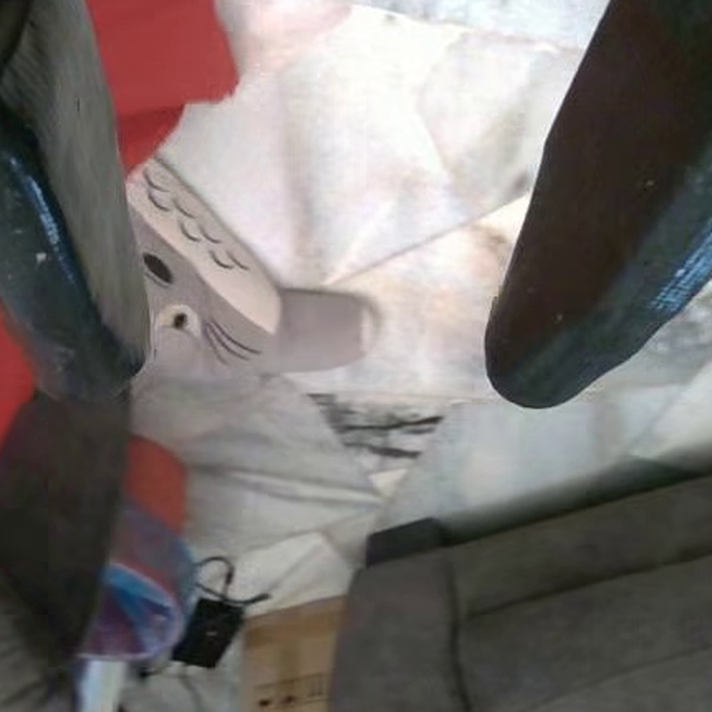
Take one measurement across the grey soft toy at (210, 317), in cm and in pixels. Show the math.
True size ≈ 17.9 cm
Edge pixels: (172, 374), (253, 257)
Size in pixels = √((253 - 172)² + (374 - 257)²) = 142 px
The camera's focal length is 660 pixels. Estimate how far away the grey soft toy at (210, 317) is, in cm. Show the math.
Depth = focal length × true size / size in pixels = 660 × 17.9 / 142 = 83.2 cm
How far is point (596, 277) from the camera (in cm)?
7.1
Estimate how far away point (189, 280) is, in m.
0.755
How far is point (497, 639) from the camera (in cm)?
87.3
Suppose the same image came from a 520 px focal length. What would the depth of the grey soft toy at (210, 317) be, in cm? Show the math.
Depth = focal length × true size / size in pixels = 520 × 17.9 / 142 = 65.5 cm
